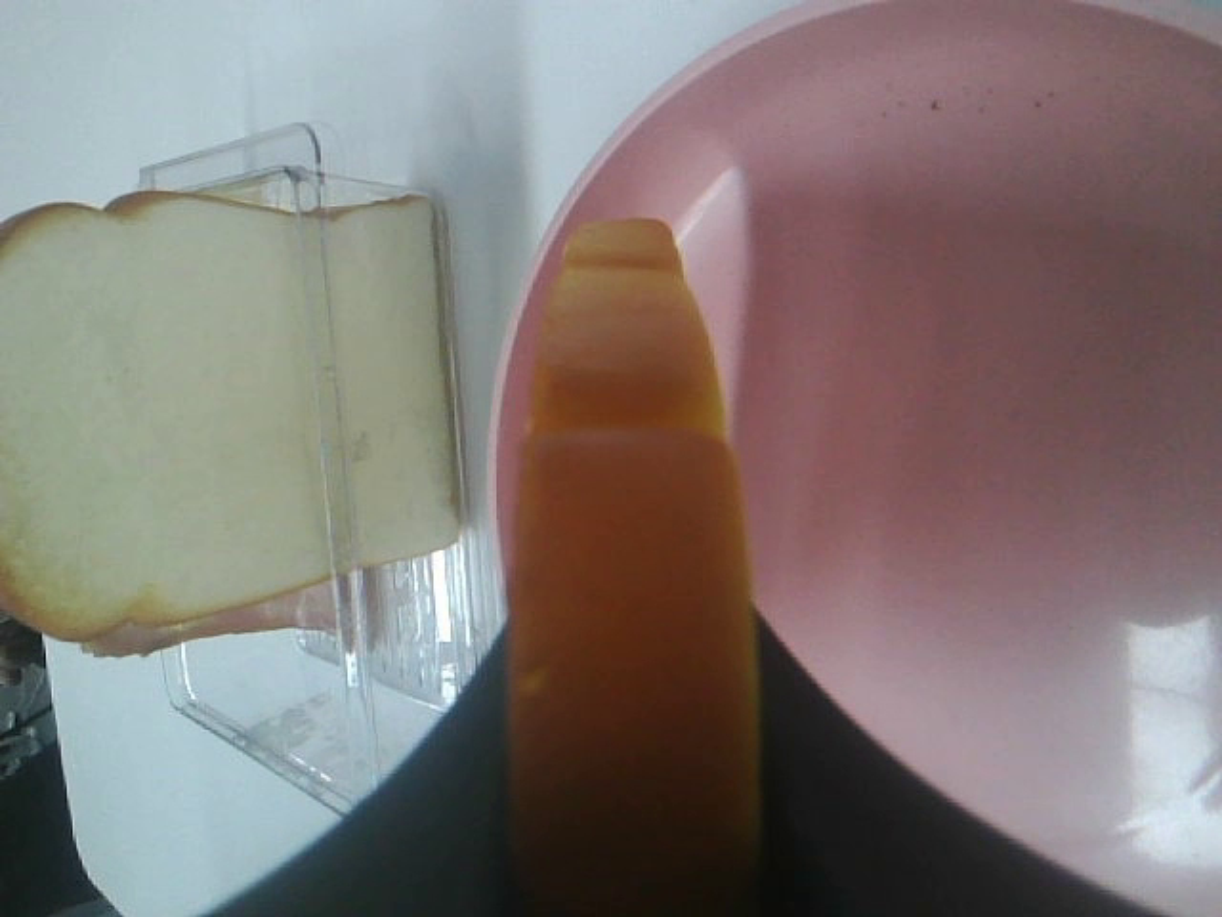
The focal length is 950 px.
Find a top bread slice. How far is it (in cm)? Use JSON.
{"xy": [163, 411], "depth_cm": 21.9}
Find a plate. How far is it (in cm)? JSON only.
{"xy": [944, 209], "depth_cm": 17.6}
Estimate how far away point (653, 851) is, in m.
0.069
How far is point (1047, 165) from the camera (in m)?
0.162
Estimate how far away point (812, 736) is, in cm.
8.5
